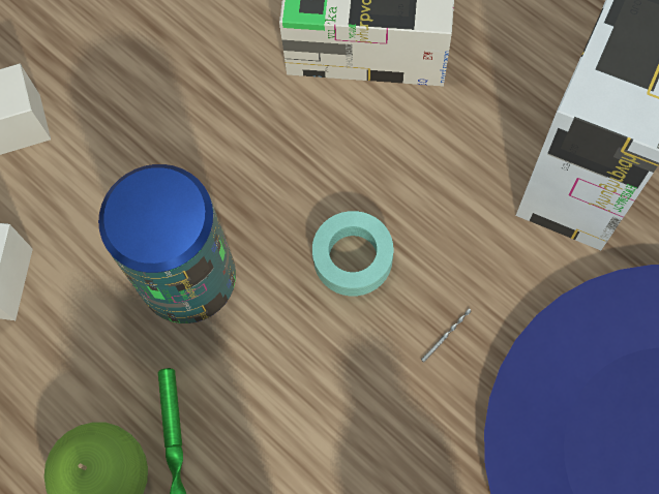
Tell me the distance from the viewpoint to the box near column 619, row 111. Use centimeters. Number only. 56.4
Depth check: is the spot at column 632, row 83 in front of the spot at column 540, row 437 from the camera's point of view? Yep.
Please tell me the depth of the spot at column 75, row 206 as seen from the camera. Use centimeters. Number only. 73.0
